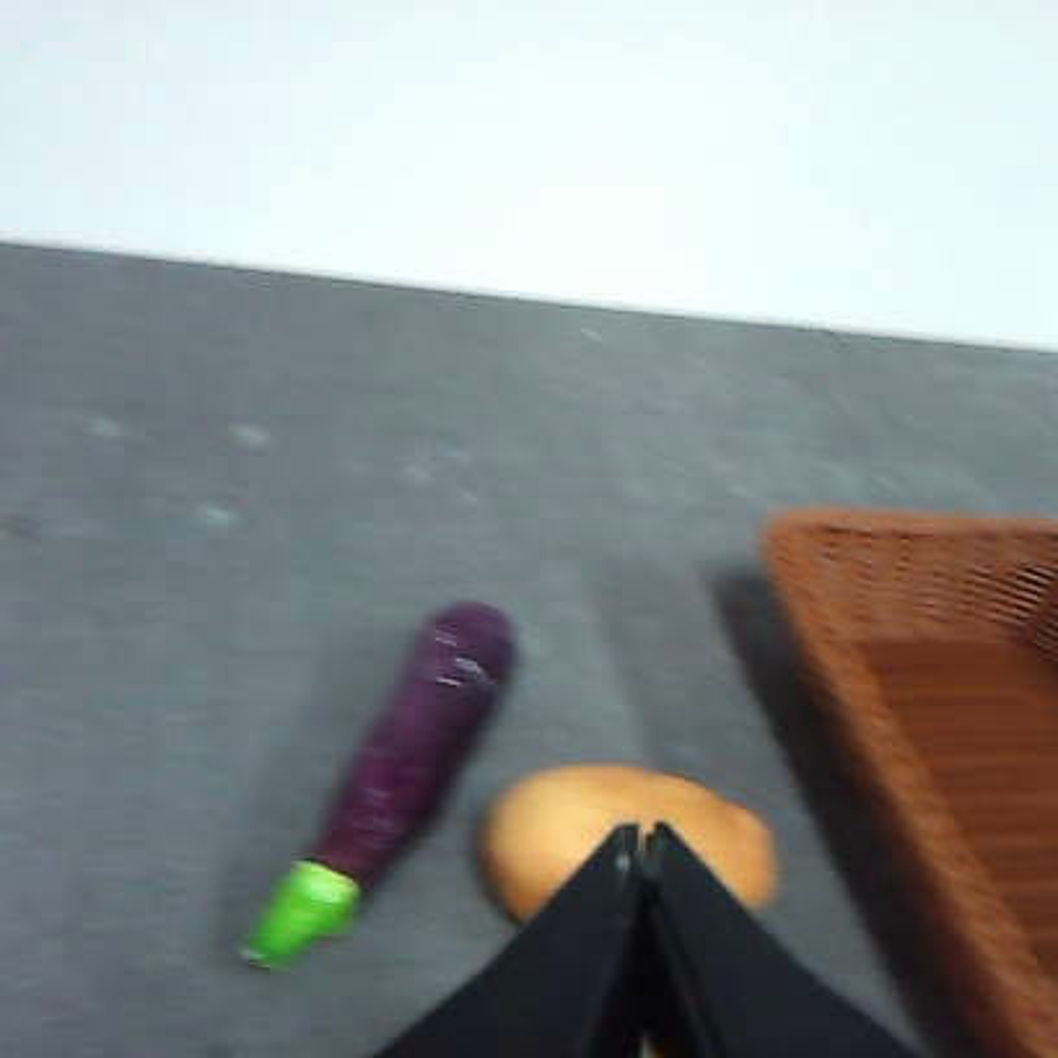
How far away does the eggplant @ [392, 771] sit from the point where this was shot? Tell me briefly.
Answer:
Looks like 38.7 cm.
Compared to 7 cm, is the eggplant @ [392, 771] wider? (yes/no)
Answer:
no
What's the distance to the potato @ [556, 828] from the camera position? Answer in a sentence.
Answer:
That's 36.3 cm.
